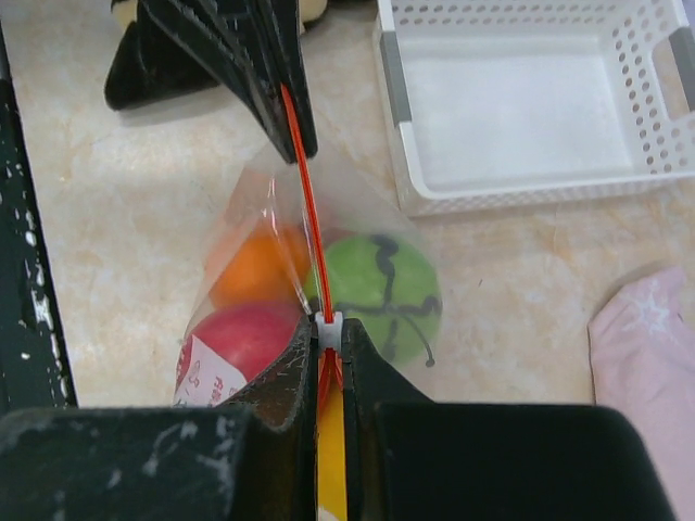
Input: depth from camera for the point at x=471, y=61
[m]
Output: 0.443 m
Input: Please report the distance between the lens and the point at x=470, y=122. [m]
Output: 0.430 m
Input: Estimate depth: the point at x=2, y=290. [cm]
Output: 33.5 cm
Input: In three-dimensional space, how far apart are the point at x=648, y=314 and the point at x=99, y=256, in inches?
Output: 19.6 in
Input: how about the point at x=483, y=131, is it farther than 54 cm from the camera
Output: Nope
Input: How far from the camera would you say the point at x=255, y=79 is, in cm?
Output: 13.2 cm
